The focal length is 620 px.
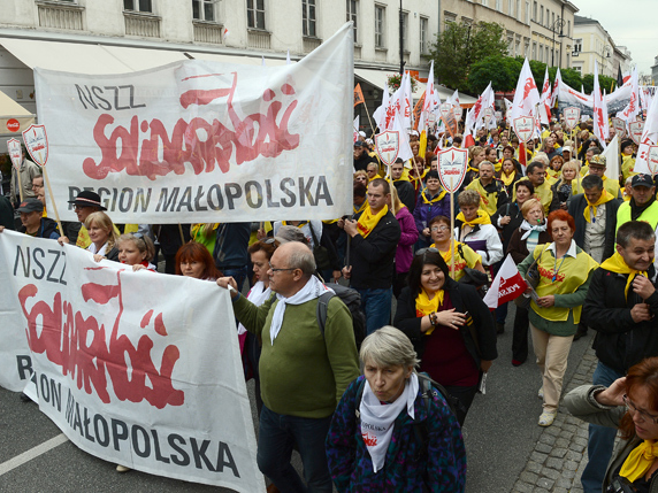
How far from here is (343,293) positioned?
3.45 meters

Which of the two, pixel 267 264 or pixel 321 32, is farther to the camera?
pixel 321 32

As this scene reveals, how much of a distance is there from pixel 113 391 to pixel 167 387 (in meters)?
0.52

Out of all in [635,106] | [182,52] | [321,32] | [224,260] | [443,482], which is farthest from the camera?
[321,32]

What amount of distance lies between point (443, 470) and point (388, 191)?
3273 mm

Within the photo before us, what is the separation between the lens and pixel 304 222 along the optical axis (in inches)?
246

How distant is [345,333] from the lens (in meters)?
3.15

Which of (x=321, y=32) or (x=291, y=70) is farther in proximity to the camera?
(x=321, y=32)

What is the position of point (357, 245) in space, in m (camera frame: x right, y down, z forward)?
(0.25, -0.01, 5.47)

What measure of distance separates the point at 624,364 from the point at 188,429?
2691mm

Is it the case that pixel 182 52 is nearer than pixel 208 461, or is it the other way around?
pixel 208 461

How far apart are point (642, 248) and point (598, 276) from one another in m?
0.37

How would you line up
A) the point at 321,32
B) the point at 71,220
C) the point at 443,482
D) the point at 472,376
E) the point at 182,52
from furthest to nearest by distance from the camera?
the point at 321,32 > the point at 182,52 > the point at 71,220 > the point at 472,376 > the point at 443,482

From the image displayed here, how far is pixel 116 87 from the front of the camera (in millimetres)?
4754

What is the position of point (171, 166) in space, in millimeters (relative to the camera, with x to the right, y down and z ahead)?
(-1155, -593, 4620)

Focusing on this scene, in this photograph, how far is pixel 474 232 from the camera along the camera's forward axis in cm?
618

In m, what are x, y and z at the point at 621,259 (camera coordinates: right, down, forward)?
(1.78, 0.08, 3.72)

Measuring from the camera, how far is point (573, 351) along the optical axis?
6.31 meters

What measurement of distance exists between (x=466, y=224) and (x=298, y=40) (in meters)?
20.4

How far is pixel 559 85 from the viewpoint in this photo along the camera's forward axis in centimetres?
1671

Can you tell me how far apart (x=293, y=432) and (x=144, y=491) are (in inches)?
53.3

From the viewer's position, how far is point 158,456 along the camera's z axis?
4.09m

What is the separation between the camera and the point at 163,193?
4.64 meters
